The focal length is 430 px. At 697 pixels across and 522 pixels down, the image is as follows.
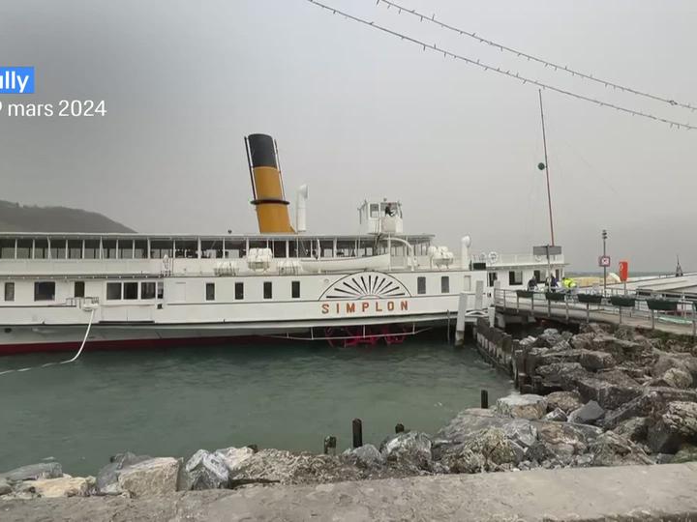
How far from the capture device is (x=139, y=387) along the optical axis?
14650 millimetres

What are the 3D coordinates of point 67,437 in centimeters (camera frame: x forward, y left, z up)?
(1041, 636, -403)

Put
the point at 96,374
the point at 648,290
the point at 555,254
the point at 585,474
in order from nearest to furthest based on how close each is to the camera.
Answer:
the point at 585,474, the point at 96,374, the point at 648,290, the point at 555,254

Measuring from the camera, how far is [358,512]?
2.20 m

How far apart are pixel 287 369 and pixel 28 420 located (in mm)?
7498

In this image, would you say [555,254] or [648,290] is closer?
[648,290]

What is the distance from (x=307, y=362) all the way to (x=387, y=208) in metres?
8.88

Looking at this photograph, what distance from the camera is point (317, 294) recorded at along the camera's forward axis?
2012 centimetres

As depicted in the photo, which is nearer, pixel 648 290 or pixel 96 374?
pixel 96 374

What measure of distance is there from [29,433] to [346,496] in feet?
37.9

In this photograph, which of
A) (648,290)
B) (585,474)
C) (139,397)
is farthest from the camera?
(648,290)

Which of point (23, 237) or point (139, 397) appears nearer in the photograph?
point (139, 397)

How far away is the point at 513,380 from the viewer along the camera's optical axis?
45.1 feet

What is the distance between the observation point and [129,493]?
5985mm

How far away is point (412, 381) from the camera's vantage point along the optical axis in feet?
46.1

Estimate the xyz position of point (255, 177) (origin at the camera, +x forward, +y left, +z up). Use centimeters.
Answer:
(2388, 499, 455)

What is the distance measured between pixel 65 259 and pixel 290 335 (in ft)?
34.7

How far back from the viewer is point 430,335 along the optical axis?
22730 mm

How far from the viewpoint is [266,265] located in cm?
2029

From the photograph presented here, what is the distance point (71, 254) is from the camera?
839 inches

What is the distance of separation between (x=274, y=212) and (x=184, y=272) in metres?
5.57

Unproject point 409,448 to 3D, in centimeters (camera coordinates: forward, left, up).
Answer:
(664, -98, -294)

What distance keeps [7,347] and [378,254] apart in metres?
17.0
